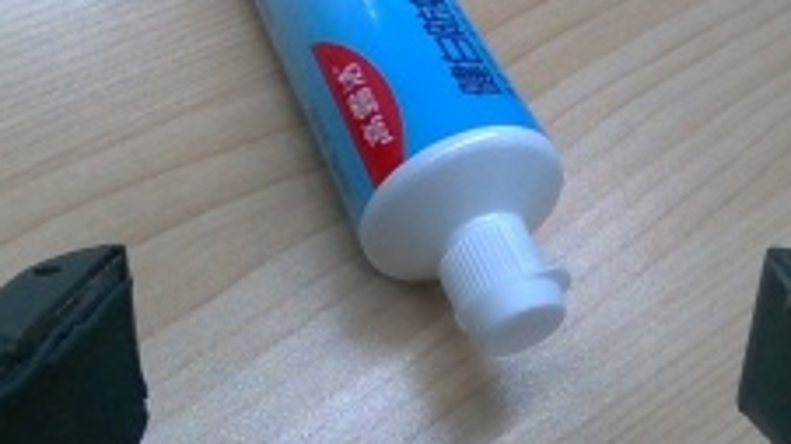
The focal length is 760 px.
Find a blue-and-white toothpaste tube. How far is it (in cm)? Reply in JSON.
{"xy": [439, 152], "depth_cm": 12.1}
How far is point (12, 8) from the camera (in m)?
0.175
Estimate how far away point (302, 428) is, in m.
0.133
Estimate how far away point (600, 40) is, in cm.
19.3
